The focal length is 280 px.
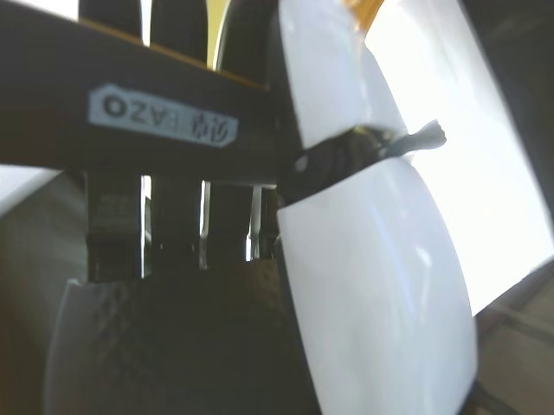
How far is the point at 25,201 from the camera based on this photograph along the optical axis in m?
0.403
